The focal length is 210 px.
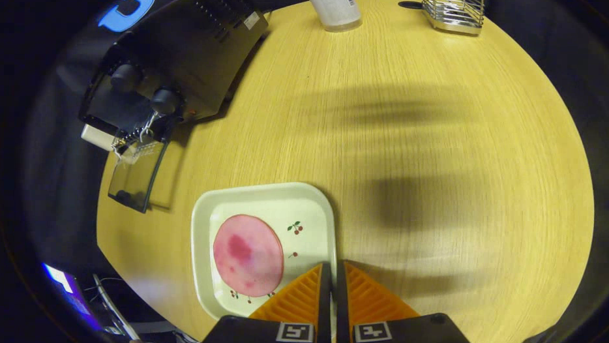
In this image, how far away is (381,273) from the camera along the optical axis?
0.131m

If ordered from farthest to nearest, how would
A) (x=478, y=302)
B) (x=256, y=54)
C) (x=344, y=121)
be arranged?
1. (x=256, y=54)
2. (x=344, y=121)
3. (x=478, y=302)

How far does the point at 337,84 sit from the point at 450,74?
11.6cm

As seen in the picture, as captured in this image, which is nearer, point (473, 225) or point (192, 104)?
point (473, 225)

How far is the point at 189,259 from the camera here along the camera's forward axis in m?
0.218

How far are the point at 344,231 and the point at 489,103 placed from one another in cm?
18.3

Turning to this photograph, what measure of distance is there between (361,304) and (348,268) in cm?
4.6

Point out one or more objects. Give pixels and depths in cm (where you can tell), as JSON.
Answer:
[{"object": "table", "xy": [431, 167], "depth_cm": 13.8}, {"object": "small lit screen", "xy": [64, 281]}]

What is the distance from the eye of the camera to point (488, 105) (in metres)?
0.127

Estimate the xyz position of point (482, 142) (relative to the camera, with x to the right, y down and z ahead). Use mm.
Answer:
(137, -29, 124)

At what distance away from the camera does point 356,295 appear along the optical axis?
94mm

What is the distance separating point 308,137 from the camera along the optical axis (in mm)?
194

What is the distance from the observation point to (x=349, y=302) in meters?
0.087

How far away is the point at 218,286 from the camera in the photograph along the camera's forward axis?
181 mm

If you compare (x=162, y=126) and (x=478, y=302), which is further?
(x=162, y=126)

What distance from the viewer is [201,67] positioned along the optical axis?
0.197 meters

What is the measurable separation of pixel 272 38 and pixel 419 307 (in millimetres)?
448

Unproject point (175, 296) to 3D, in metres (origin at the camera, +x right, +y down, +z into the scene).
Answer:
(-0.202, 0.204, 0.219)
